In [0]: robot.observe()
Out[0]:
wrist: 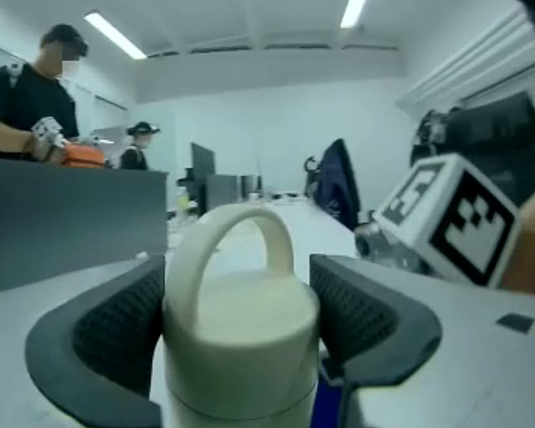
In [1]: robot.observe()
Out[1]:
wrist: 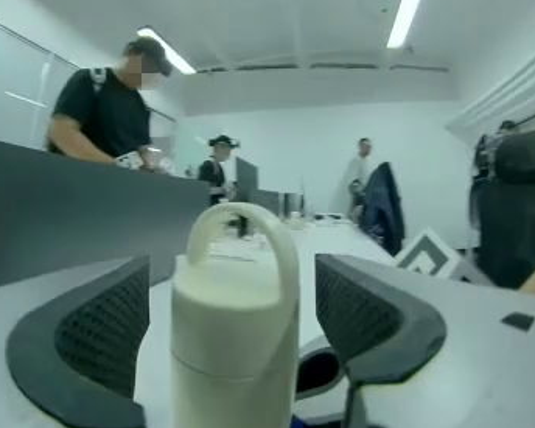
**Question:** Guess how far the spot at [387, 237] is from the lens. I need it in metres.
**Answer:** 1.30 m

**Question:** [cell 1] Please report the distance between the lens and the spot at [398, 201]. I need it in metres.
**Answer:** 1.31 m

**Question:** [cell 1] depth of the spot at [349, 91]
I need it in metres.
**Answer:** 3.48 m

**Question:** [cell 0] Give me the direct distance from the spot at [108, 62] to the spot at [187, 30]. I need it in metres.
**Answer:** 1.40 m

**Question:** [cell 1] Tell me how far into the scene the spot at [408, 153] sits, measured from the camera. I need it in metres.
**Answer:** 3.37 m

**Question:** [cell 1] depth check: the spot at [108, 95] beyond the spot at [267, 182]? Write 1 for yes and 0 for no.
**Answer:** 0

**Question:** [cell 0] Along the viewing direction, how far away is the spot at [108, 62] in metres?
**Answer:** 2.55 m

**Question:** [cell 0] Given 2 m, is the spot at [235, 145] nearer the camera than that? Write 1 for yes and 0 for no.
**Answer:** 0

